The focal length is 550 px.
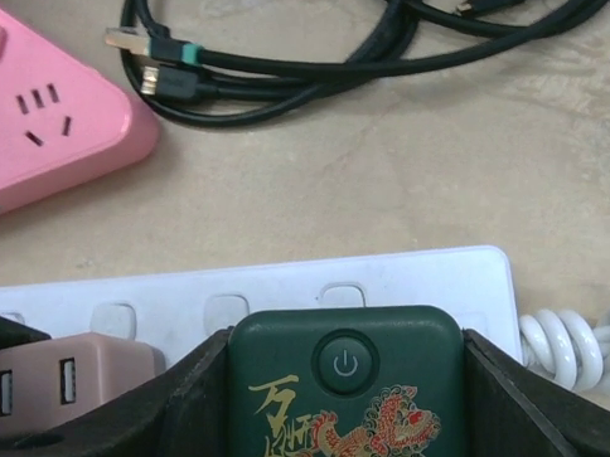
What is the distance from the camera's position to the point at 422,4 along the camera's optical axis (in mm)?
235

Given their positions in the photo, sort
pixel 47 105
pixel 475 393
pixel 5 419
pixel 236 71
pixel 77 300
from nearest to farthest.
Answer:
pixel 475 393 → pixel 5 419 → pixel 77 300 → pixel 47 105 → pixel 236 71

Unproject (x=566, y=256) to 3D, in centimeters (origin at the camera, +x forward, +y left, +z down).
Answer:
(21.5, -10.7, 1.1)

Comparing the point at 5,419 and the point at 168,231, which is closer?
the point at 5,419

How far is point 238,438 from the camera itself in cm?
12.3

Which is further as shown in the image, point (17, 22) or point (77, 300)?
point (17, 22)

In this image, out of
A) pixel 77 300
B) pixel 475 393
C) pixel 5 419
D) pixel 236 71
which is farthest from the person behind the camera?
pixel 236 71

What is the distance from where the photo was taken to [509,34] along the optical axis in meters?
0.22

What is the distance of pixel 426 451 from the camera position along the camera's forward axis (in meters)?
0.12

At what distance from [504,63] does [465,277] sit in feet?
0.36

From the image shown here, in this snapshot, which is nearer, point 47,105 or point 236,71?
point 47,105

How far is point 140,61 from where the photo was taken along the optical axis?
0.831 ft

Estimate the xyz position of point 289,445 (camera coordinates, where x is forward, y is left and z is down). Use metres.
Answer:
(0.121, 0.003, 0.048)

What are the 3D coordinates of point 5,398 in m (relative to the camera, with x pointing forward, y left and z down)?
(0.150, 0.078, 0.045)

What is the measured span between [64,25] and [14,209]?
9.0cm

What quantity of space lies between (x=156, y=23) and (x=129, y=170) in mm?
64

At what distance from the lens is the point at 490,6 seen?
0.756 ft

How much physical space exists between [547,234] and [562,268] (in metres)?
0.01

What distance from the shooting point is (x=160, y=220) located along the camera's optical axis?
0.794 ft

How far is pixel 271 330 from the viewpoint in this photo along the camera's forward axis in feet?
0.42

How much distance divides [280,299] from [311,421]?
0.07 meters

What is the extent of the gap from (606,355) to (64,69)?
234mm

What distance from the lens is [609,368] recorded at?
19.0 centimetres
